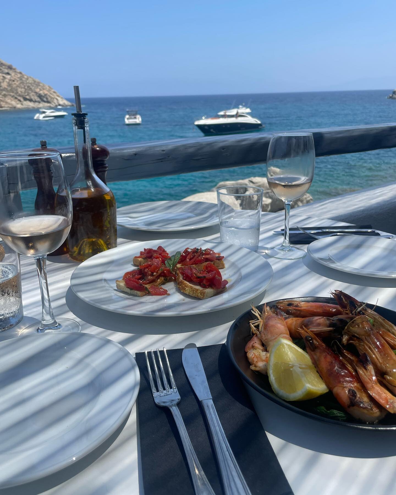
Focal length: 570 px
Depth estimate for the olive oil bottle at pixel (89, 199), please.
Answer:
about 0.901 m
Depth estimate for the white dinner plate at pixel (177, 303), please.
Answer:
about 0.776 m
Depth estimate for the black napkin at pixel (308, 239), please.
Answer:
about 1.010 m
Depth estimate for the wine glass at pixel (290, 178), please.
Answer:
about 0.943 m
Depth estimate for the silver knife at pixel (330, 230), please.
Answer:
about 1.018 m
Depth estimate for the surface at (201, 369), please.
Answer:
about 0.645 m
